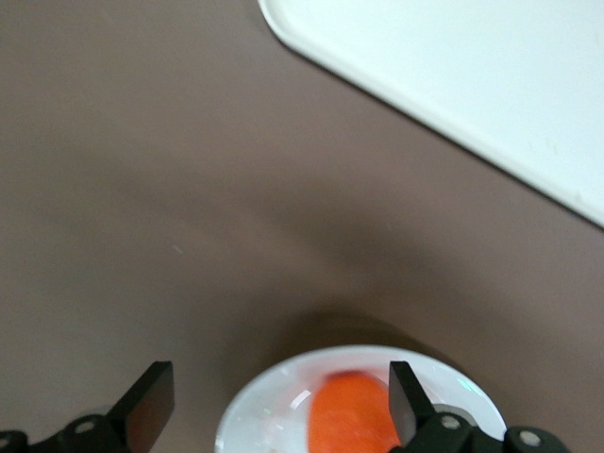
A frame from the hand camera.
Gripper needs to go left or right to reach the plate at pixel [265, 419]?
Left.
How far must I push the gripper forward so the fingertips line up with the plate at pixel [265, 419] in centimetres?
10.7 cm.
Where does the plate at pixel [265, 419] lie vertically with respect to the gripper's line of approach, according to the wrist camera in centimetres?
9.2 cm down.
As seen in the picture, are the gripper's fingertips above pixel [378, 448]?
Yes.
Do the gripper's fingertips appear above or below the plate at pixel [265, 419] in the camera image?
Above.
